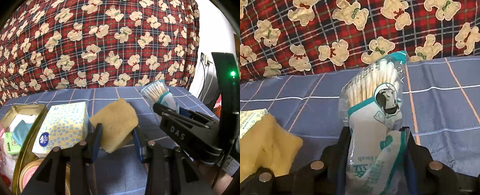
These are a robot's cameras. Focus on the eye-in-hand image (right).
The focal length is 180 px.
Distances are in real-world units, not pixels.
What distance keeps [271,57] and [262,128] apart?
0.326 m

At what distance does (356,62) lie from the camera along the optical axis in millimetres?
386

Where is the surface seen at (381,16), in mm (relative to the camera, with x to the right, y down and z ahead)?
(41, -159, 316)

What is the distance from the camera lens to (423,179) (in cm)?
7.1

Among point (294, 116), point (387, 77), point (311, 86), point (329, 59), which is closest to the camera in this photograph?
point (387, 77)

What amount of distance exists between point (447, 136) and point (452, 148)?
1.8 centimetres

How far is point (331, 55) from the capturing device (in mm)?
381

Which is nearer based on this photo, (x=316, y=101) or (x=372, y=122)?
(x=372, y=122)

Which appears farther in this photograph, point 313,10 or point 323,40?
point 323,40

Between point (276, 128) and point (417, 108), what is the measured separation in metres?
0.184

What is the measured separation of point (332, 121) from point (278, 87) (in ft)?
0.645

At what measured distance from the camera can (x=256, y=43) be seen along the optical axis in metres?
0.361

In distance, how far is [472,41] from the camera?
310mm

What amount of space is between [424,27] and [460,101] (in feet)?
0.569

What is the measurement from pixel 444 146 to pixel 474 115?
0.234 ft

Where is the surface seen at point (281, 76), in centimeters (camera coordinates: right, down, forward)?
(-20.2, -5.2, 42.1)

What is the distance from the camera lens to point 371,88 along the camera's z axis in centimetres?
12.0

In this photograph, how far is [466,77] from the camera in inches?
10.67

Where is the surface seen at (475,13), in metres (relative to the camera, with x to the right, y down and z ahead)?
(0.234, -0.170, 0.272)

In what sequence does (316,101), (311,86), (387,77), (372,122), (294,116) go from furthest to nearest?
(311,86), (316,101), (294,116), (387,77), (372,122)

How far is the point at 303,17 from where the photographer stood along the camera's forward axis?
322 mm

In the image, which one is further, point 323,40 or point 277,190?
point 323,40

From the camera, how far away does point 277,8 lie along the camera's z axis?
308 millimetres
